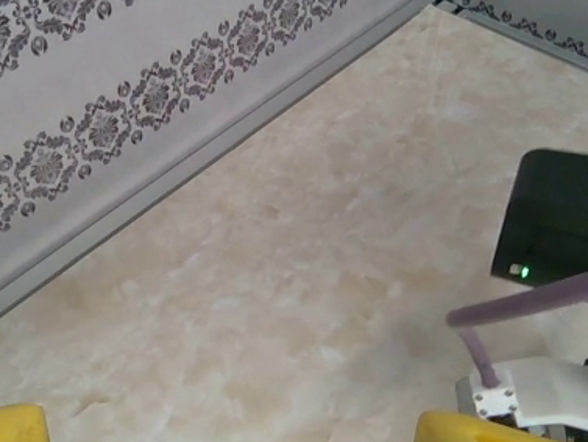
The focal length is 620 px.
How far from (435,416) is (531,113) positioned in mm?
616

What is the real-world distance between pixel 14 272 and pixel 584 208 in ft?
1.46

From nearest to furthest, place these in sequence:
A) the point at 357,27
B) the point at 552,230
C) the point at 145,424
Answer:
the point at 552,230, the point at 145,424, the point at 357,27

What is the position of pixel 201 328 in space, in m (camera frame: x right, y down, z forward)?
(-0.074, 0.086, 0.488)

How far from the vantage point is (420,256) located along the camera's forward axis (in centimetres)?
53.5

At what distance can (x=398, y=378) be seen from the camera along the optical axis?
1.529 ft

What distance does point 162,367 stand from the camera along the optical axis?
466mm

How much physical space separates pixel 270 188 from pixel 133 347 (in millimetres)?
198

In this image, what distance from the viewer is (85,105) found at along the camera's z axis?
494 millimetres

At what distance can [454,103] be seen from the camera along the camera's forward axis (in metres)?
0.66

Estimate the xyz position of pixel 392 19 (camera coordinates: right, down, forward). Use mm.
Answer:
(119, -246, 765)

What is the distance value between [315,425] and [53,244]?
28.0cm

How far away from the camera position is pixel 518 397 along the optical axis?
0.33 metres

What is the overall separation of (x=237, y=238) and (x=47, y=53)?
0.722ft

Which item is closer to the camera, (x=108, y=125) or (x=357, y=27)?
(x=108, y=125)

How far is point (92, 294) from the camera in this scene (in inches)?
19.88

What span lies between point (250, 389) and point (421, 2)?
1.842 feet

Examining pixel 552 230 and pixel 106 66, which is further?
pixel 106 66

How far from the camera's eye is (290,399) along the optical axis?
454 mm

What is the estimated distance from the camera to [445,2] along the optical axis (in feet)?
2.66

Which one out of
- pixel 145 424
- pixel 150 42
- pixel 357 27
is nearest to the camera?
pixel 145 424

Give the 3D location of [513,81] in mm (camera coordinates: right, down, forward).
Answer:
(233, -148, 680)

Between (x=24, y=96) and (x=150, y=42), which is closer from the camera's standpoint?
(x=24, y=96)
